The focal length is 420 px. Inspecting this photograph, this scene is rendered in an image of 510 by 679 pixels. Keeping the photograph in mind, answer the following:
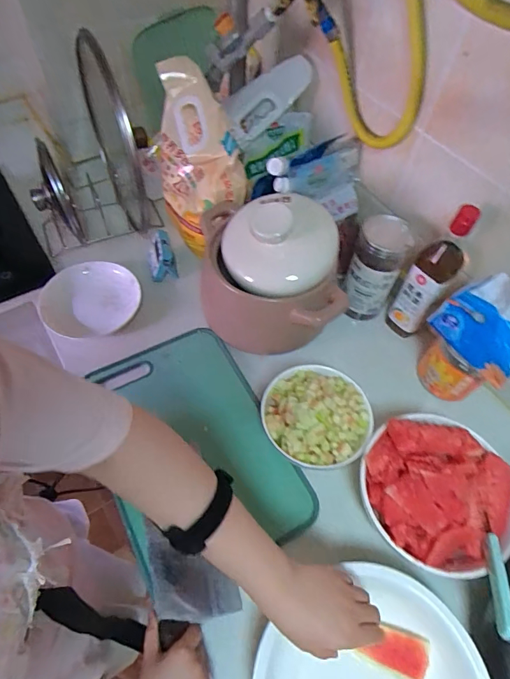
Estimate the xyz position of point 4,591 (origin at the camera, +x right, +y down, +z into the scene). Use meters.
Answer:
(-0.197, 0.199, 0.333)

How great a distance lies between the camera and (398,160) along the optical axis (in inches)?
26.69

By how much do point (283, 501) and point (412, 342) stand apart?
37.2 centimetres

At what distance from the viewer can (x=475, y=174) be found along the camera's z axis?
0.586 metres

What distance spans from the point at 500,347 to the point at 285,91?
55.8 cm

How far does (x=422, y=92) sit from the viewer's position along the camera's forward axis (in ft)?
1.896

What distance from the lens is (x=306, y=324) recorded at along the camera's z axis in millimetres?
624

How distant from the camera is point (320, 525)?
57.5 centimetres

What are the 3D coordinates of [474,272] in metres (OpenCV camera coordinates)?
(0.327, -0.099, 0.629)

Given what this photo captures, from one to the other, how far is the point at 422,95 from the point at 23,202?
80.6cm

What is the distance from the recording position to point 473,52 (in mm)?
506

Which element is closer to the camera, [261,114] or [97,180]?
[261,114]

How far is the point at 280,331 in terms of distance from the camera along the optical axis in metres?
0.649

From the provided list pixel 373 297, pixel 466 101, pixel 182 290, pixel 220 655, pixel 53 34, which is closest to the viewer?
pixel 220 655

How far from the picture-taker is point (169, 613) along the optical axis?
0.500 metres

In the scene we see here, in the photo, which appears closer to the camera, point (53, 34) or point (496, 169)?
point (496, 169)

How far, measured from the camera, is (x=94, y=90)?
794mm

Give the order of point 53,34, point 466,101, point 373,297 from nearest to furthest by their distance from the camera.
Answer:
point 466,101 → point 373,297 → point 53,34

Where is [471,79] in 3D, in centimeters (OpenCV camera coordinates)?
(27.2, -32.6, 53.1)

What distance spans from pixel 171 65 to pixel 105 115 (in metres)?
0.179

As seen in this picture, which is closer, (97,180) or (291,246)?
(291,246)

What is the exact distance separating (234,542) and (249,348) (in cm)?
35.9

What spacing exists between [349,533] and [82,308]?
0.575 meters
